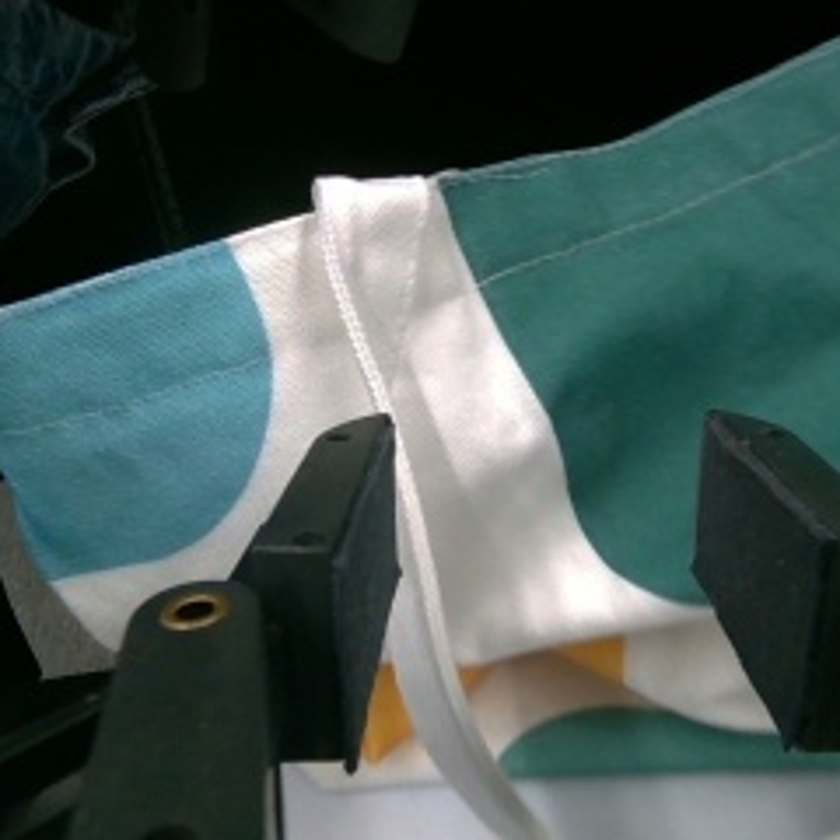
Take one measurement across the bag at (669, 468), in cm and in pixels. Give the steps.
True size ≈ 15.9 cm
Opposite edges: (576, 152), (757, 767)
Size in the image = √((757 − 576)² + (767 − 152)²) = 641 px
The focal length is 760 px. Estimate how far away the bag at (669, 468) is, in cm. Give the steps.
Distance = focal length × true size ÷ size in the image = 760 × 15.9 ÷ 641 = 18.9 cm
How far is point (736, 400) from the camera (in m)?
0.183
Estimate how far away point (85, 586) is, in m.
0.172
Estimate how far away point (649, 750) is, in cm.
19.6
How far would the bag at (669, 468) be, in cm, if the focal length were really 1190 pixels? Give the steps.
Distance = focal length × true size ÷ size in the image = 1190 × 15.9 ÷ 641 = 29.5 cm
